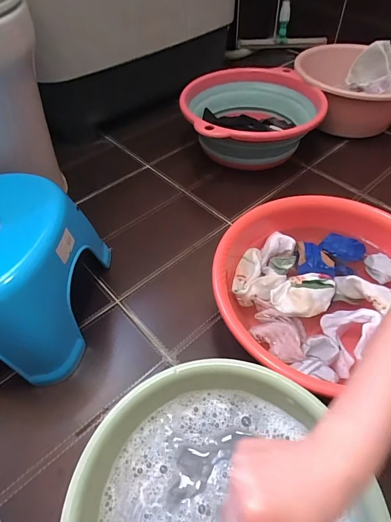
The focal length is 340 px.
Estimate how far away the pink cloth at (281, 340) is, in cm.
50.5
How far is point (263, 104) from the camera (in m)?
0.796
